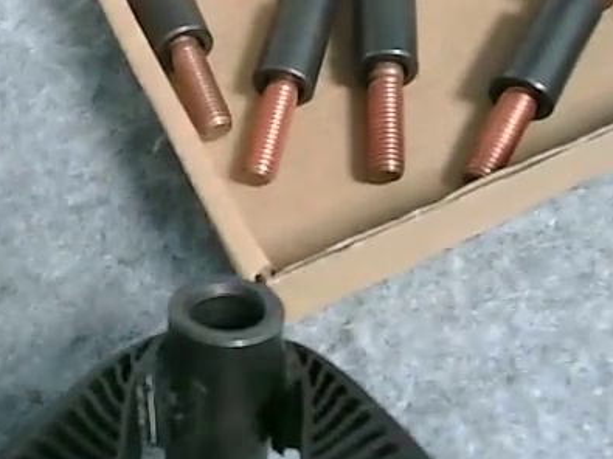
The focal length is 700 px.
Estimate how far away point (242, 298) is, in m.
0.119
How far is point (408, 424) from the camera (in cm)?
15.7
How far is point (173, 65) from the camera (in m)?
0.194
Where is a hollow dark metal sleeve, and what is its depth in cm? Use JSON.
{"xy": [295, 44], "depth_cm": 18.4}
